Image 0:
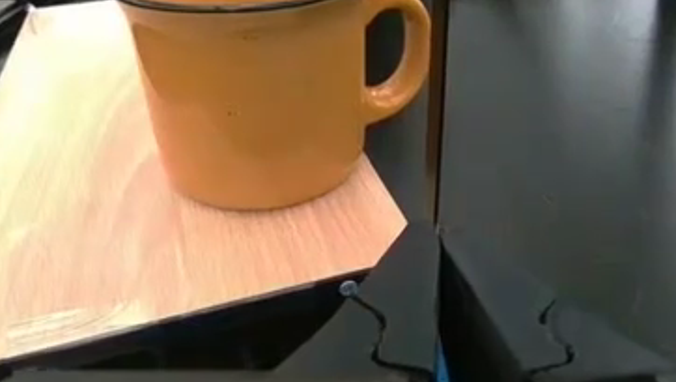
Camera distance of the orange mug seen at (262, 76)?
Roughly 24.4 cm.
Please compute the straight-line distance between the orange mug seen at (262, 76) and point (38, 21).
Roughly 34.2 cm.
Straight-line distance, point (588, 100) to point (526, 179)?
Roughly 12.0 cm.
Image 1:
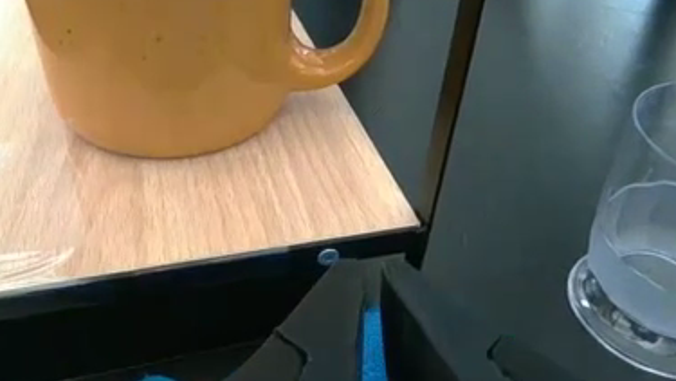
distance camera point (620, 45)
Roughly 42.7 cm.
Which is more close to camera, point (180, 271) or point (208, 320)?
Point (180, 271).
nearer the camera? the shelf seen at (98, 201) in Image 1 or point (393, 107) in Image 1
The shelf seen at (98, 201) in Image 1.
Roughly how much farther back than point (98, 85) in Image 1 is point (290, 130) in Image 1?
Roughly 4.1 cm.
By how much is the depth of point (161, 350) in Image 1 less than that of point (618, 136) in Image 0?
17.9 cm.
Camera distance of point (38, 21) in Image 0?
Roughly 49.6 cm.
